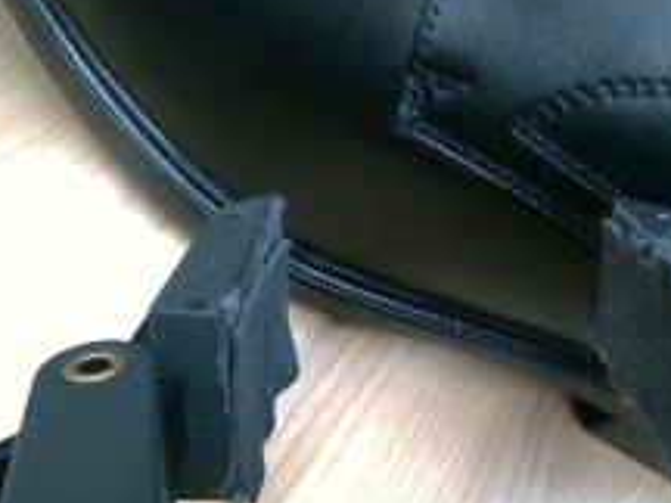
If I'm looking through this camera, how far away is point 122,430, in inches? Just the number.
2.5
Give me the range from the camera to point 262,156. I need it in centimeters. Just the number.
12.4
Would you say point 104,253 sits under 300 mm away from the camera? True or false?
True
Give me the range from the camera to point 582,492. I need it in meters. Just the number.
0.153
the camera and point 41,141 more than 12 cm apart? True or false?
True
